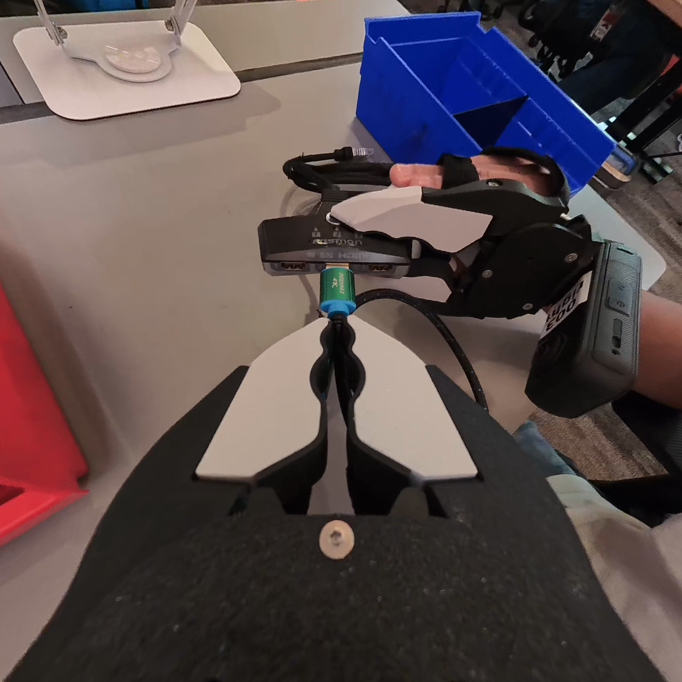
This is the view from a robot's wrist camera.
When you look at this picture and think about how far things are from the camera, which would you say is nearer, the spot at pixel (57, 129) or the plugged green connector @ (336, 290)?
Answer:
the plugged green connector @ (336, 290)
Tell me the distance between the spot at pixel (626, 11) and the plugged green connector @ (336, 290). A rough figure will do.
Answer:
about 2220 millimeters
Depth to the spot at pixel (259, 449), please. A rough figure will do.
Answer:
about 68 millimeters
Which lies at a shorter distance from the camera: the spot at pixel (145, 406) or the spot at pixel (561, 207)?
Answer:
the spot at pixel (561, 207)
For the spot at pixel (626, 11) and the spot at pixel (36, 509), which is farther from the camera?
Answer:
the spot at pixel (626, 11)
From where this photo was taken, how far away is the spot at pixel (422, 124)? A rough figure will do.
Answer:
about 342 millimeters
